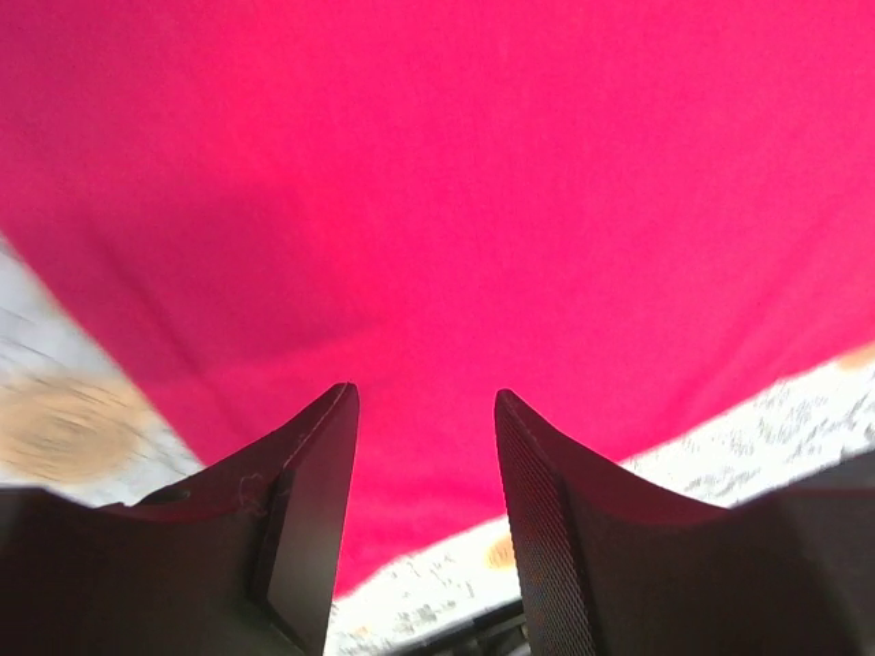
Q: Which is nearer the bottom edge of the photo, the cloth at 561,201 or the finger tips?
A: The finger tips.
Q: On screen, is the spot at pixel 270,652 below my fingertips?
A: Yes.
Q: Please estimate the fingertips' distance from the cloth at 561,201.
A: 7.7 cm.
